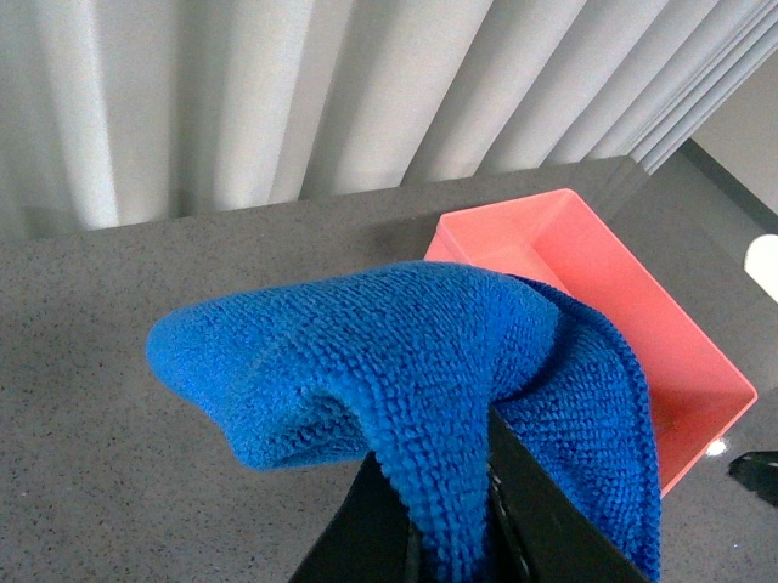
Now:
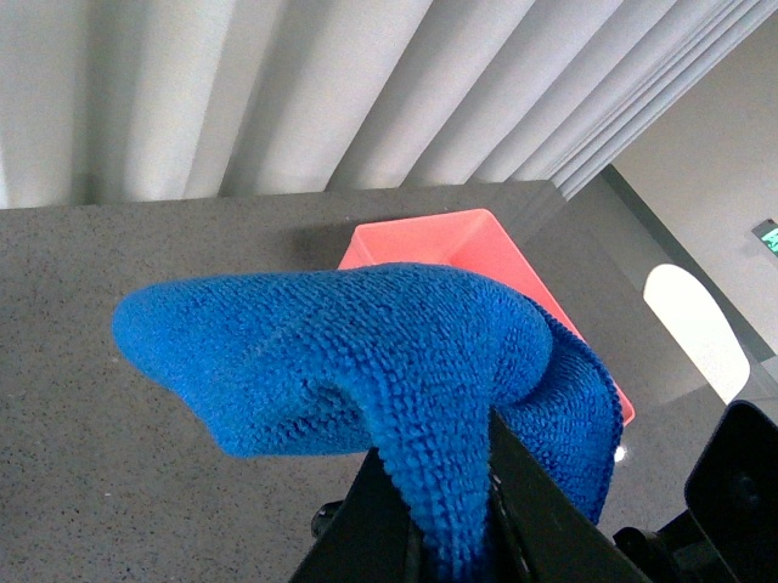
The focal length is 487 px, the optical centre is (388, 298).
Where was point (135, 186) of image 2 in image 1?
[224, 197]
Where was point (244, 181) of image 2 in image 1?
[324, 183]
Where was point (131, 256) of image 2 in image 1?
[227, 262]
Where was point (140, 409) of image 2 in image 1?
hidden
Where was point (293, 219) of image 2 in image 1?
[373, 215]
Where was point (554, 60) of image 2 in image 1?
[633, 23]
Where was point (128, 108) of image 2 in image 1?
[216, 121]
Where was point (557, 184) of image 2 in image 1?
[637, 158]
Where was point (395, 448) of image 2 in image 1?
on the gripper
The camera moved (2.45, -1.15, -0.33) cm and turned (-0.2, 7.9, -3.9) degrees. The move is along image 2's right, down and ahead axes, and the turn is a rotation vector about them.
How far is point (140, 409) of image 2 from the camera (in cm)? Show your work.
In image 1: hidden, so can't triangulate
Estimated depth ≈ 41.3 cm
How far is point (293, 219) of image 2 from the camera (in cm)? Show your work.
In image 1: (373, 215)
Lens distortion: small
With the camera's turn undone = (373, 215) rotated by (0.2, -7.9, 3.9) degrees = (311, 209)
Parallax in x = 311 - 293 = 18 px
Pixels from centre = 311 - 388 = -77 px
Depth = (focal length * move right - pixels from centre * move ahead) / parallax = (487 * 2.45 - (-77) * (-0.33)) / 18 = (1193.15 - 25.41) / 18 = 1167.74 / 18 = 64.9 cm
